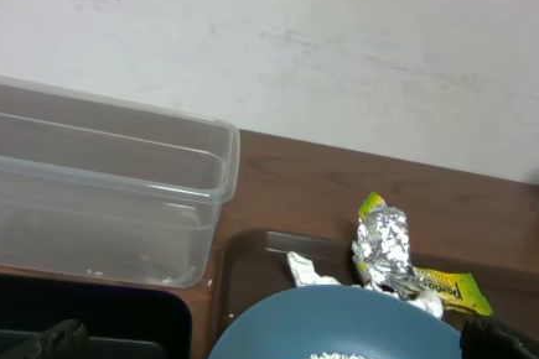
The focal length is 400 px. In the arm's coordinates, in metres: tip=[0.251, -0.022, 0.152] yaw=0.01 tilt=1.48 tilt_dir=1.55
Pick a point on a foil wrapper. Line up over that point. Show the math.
Foil wrapper: at (383, 259)
Spot straight below the gripper: below the picture
Offset right in the picture ≈ 0.134 m
Offset up in the picture ≈ 0.216 m
Picture right, in the arm's axes = (cos(yaw), sin(yaw)) = (cos(0.01), sin(0.01)) = (1.000, 0.010)
Picture up, in the arm's axes = (-sin(yaw), cos(yaw)) = (-0.010, 1.000)
Move = offset right × picture right + offset up × picture up = 0.134 × (1.000, 0.010) + 0.216 × (-0.010, 1.000) = (0.132, 0.217) m
New position = tip + move = (0.251, -0.022) + (0.132, 0.217) = (0.383, 0.195) m
Length of the move = √(0.132² + 0.217²) = 0.254 m
Lined up before moving (within 0.02 m)? 0.254 ≥ 0.02, so no
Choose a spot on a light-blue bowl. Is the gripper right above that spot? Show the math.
Light-blue bowl: at (330, 318)
Spot straight below the gripper: below the picture
Offset right in the picture ≈ 0.076 m
Offset up in the picture ≈ 0.137 m
Picture right, in the arm's axes = (cos(yaw), sin(yaw)) = (cos(0.01), sin(0.01)) = (1.000, 0.010)
Picture up, in the arm's axes = (-sin(yaw), cos(yaw)) = (-0.010, 1.000)
Move = offset right × picture right + offset up × picture up = 0.076 × (1.000, 0.010) + 0.137 × (-0.010, 1.000) = (0.075, 0.138) m
New position = tip + move = (0.251, -0.022) + (0.075, 0.138) = (0.326, 0.116) m
Length of the move = √(0.075² + 0.138²) = 0.157 m
Lined up (within 0.02 m)? 0.157 ≥ 0.02, so no
